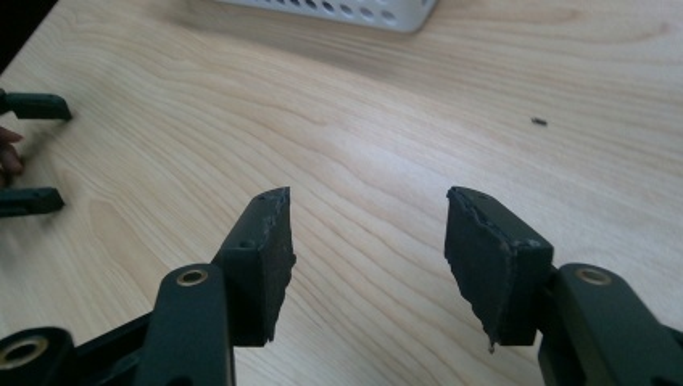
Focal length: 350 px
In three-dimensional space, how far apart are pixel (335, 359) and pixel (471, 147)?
Looks like 10.9 cm.
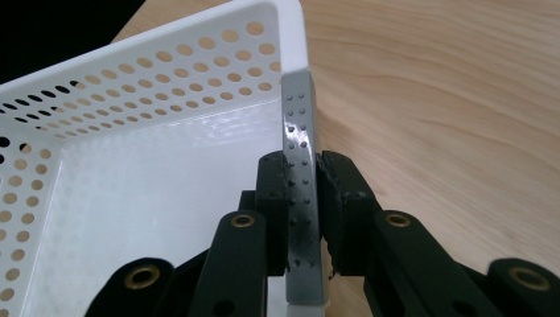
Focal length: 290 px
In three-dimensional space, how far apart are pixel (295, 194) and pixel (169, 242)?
Looks like 13.6 cm.
